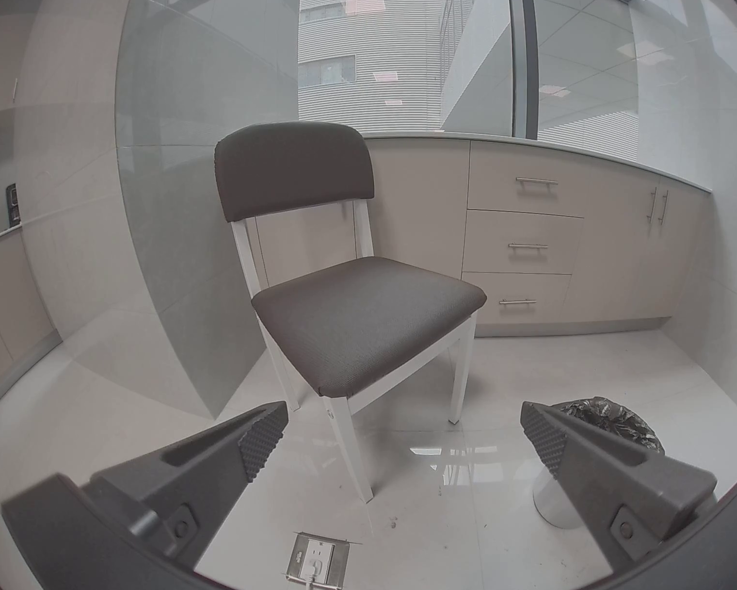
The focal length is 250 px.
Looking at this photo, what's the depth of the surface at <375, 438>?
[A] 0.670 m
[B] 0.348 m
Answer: [A]
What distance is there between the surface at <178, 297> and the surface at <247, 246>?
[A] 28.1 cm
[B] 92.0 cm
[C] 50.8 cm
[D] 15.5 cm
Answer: [A]
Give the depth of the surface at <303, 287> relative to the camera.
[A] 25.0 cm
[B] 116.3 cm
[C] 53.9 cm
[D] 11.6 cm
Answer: [C]
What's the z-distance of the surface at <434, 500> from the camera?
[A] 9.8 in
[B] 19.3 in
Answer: [B]
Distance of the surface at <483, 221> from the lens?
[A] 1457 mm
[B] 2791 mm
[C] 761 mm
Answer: [C]
